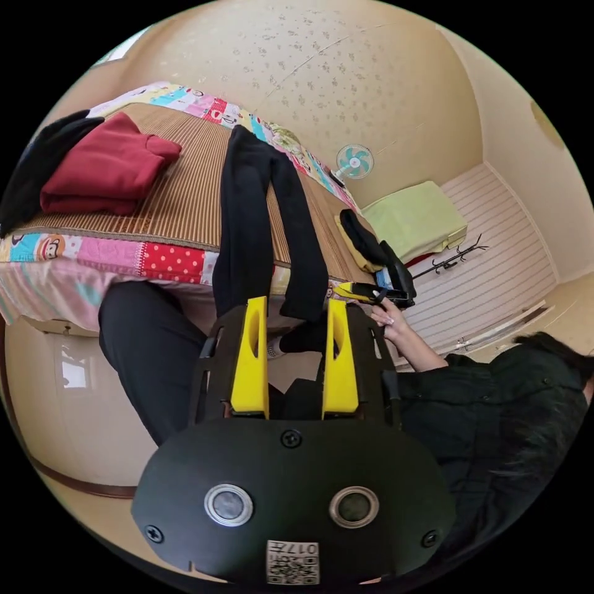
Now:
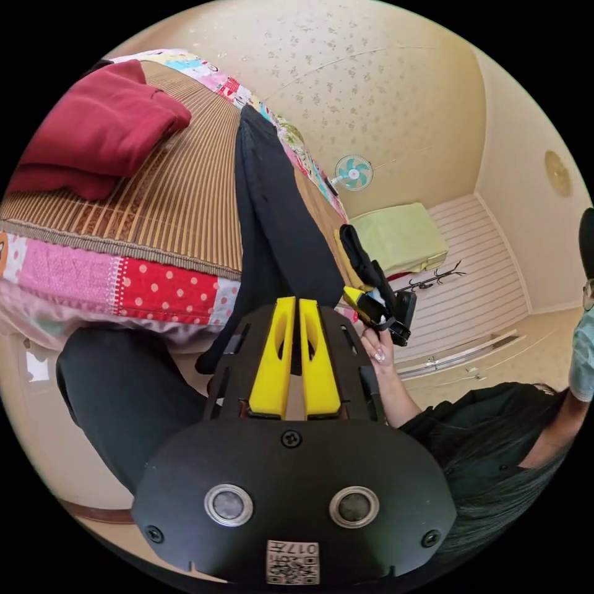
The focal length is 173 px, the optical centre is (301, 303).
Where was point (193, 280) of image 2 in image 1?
[187, 253]
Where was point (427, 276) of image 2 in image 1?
[450, 255]
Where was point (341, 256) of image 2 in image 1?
[344, 239]
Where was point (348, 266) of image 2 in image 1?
[351, 248]
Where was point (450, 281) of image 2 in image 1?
[474, 257]
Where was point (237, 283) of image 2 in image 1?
[217, 254]
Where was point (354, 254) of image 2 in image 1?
[355, 235]
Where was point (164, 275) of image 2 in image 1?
[169, 251]
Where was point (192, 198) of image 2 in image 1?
[187, 205]
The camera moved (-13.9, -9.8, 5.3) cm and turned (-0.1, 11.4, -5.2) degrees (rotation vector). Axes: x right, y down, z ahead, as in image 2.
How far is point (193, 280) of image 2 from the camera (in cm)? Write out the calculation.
Match in image 1: (187, 253)
Lens distortion: too large to triangulate
Depth ≈ 20.3 cm
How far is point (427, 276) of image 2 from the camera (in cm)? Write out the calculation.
Match in image 1: (450, 255)
Lens distortion: too large to triangulate
Depth ≈ 227.9 cm
